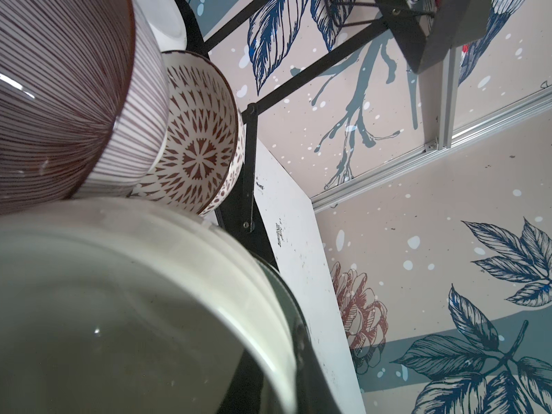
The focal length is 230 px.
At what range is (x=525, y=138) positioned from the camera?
1.944ft

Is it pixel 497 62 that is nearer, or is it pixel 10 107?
pixel 10 107

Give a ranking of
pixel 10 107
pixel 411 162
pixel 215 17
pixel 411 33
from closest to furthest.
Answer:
pixel 10 107 → pixel 411 33 → pixel 215 17 → pixel 411 162

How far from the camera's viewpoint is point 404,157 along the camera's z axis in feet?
2.354

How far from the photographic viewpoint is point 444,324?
0.539 m

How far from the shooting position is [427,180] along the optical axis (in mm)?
678

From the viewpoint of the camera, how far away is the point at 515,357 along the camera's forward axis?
1.518 feet

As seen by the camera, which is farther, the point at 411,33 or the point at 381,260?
the point at 381,260

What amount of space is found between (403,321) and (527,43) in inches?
25.42

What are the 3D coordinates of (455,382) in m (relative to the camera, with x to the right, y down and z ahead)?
(0.380, 0.348, 0.494)

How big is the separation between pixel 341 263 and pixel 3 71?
72.8cm

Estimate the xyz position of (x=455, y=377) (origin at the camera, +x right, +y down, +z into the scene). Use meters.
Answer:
(0.383, 0.340, 0.497)

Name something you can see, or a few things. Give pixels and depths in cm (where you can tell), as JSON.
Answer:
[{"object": "black-and-white patterned bowl", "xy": [198, 150], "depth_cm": 19.5}, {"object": "purple-striped bowl", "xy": [55, 107], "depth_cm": 11.9}, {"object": "cream bowl", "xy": [127, 286]}]

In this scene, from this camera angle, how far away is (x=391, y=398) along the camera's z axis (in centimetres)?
54.0

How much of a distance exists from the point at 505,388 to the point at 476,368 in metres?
0.046

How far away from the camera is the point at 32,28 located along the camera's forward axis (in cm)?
10.8

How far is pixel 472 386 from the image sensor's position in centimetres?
47.9

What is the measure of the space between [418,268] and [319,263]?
26.1 cm
